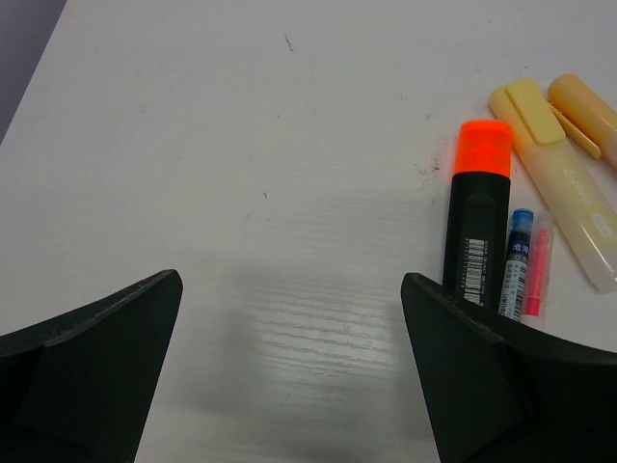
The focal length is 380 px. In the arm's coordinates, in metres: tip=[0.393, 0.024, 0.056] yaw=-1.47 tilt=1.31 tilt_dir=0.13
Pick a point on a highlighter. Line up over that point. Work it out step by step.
Highlighter: pixel (583, 214)
Spot straight below the gripper: (304, 306)
Gap right in the image ~ 0.134 m
Gap up in the image ~ 0.037 m
Image right, in the arm's axes = (cos(yaw), sin(yaw)) = (cos(-1.47), sin(-1.47)) = (0.101, -0.995)
Image up, in the arm's axes = (-sin(yaw), cos(yaw)) = (0.995, 0.101)
Move = gap right * image right + gap up * image up = 0.134 * (0.101, -0.995) + 0.037 * (0.995, 0.101) = (0.050, -0.130) m
Goal = tip + move = (0.393, 0.024) + (0.050, -0.130) = (0.443, -0.106) m
Length of the move = sqrt(0.050**2 + (-0.130)**2) = 0.139 m
Lined up before moving (within 0.02 m)? 0.139 >= 0.02, so no
